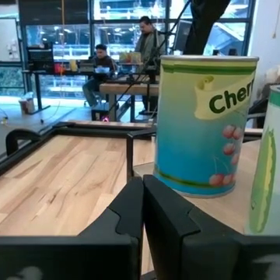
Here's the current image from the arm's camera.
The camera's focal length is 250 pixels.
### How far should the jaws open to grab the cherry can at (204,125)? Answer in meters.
Something like 0.061 m.

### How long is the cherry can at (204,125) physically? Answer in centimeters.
Around 9.6 cm long.

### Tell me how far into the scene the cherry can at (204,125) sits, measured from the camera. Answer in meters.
I'd say 0.170 m.

